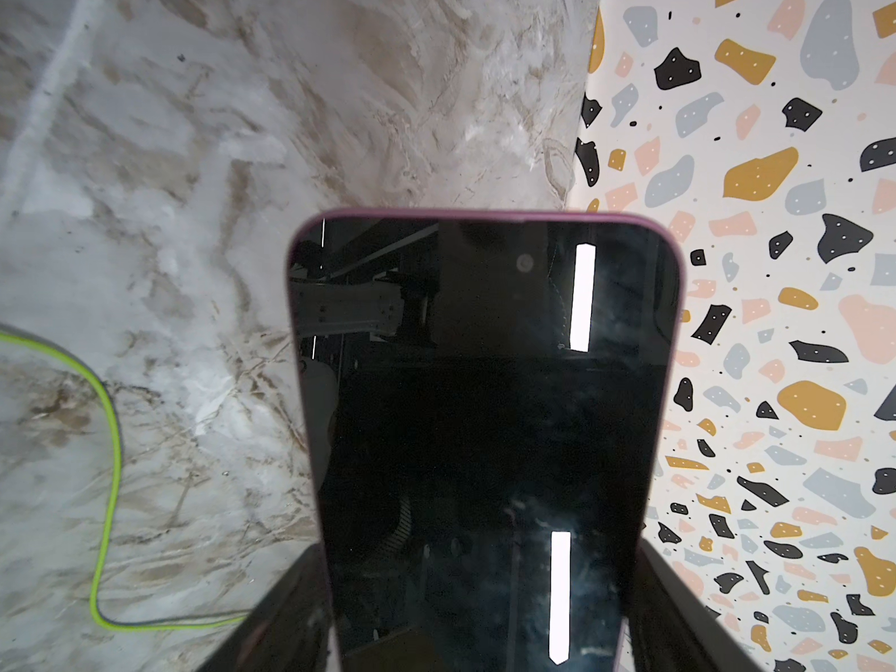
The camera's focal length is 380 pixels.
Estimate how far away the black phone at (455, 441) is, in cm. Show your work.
Real size: about 6.9 cm
Edge pixels: (309, 441), (656, 441)
Size in the image = 656 - 309 = 347 px
Depth = focal length * real size / size in the image = 380 * 6.9 / 347 = 7.6 cm
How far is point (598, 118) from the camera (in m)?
0.45
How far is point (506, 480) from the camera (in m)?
0.08
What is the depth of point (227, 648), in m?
0.06
